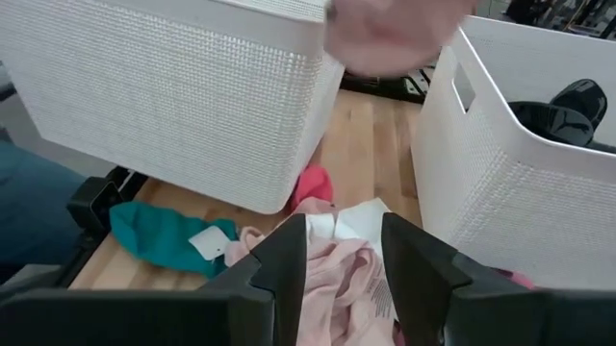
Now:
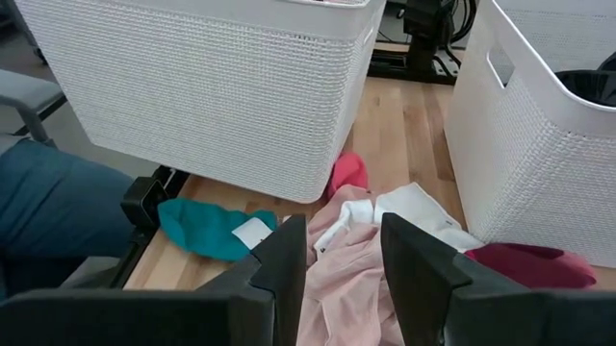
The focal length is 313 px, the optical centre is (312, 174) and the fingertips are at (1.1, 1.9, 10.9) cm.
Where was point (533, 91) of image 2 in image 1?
[490, 119]
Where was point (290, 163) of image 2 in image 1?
[252, 173]
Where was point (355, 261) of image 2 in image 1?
[310, 278]
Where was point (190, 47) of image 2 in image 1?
[152, 47]
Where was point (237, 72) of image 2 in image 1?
[201, 77]
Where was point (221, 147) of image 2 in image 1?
[182, 152]
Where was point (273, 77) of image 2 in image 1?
[238, 85]
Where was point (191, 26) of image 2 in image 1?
[154, 25]
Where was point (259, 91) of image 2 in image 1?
[223, 98]
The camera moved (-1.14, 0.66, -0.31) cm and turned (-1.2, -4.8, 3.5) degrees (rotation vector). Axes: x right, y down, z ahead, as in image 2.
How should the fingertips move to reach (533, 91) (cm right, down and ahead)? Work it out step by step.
Same point in image 1: (490, 119)
Lens distortion: small, but the point shifts too little to triangulate reliably
Estimated depth ≈ 26.7 cm
Right of the camera ≈ 19.1 cm
Down from the camera ≈ -7.2 cm
Offset = (right, down, depth) - fingertips = (19.1, -7.2, 26.7) - (1.1, 1.9, 10.9) = (18.0, -9.1, 15.8) cm
Would the fingertips close on that exact spot? no
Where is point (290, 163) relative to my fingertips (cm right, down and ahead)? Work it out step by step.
Same point in image 1: (252, 173)
Lens distortion: small
Corrected for the turn = (252, 173) rotated by (1.2, 4.8, -3.5) degrees = (279, 169)
Parallax in x = 279 - 290 = -11 px
Pixels from centre = 279 - 312 = -33 px
Depth = (focal length × move right - pixels from centre × move ahead) / parallax = (313 × (-1.14) - (-33) × (-0.31)) / (-11) = (-356.82 - 10.23) / (-11) = -367.05 / (-11) = 33.4 cm
Right of the camera = (x - centre x) × depth / focal length = (290 - 312) × 33.4 / 313 = -2.3 cm
Down from the camera = (y - centre y) × depth / focal length = (163 - 174) × 33.4 / 313 = -1.2 cm
Offset = (right, down, depth) - fingertips = (-2.3, -1.2, 33.4) - (1.1, 1.9, 10.9) = (-3.4, -3.1, 22.5) cm
Would the fingertips close on that exact spot? no
